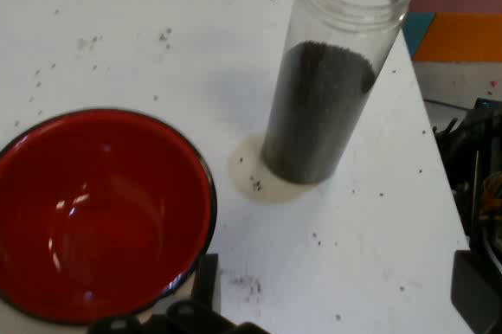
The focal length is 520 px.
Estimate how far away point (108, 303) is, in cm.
35.3
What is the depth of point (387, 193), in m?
0.428
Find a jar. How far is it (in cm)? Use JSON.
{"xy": [348, 14], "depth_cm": 27.3}
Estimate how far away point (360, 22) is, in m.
0.277
